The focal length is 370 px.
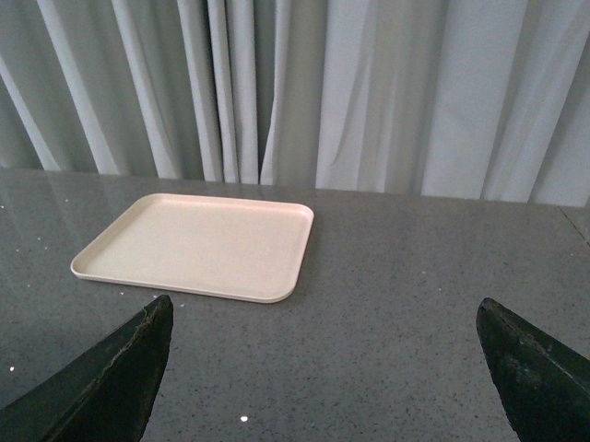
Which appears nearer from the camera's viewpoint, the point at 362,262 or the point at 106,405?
the point at 106,405

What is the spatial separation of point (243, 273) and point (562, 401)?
16.90 inches

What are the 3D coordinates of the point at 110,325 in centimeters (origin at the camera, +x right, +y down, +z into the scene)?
(-20.9, 11.3, 41.1)

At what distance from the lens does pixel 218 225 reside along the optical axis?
22.94 inches

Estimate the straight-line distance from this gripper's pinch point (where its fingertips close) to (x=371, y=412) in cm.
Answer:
27.0

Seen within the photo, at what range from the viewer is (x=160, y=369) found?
0.091 meters

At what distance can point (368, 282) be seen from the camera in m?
0.465

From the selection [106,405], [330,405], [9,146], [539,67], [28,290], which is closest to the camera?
[106,405]

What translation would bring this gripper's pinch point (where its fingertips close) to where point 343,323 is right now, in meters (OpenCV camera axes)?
(0.045, 0.087, 0.307)

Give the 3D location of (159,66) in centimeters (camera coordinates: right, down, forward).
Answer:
(-23.3, -27.1, 62.3)

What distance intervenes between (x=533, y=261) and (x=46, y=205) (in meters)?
0.783

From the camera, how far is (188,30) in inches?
21.83

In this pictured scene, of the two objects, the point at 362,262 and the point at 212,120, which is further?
the point at 212,120

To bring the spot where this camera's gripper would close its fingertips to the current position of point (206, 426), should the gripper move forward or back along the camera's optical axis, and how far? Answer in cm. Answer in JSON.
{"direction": "forward", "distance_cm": 21.2}

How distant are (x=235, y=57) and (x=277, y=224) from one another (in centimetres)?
27.1

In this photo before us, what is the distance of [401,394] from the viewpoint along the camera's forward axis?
33.5cm

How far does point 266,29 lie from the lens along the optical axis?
557mm

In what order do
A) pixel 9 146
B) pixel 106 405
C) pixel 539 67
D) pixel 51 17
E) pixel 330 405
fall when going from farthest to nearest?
pixel 9 146 > pixel 51 17 > pixel 539 67 > pixel 330 405 > pixel 106 405

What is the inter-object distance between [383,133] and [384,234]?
17.1 cm

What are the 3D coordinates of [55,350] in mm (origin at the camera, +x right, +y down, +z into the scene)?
(-253, 132, 383)

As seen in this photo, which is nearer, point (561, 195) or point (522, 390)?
point (522, 390)

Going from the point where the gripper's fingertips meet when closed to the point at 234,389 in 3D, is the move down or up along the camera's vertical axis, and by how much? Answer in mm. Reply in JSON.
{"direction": "down", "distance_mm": 132}

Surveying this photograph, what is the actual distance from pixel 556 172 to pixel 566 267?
0.613ft

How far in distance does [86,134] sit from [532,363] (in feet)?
2.683

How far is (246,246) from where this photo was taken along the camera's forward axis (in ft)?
1.750

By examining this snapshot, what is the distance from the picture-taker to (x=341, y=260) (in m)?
0.504

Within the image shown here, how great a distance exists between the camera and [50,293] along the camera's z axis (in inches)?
17.91
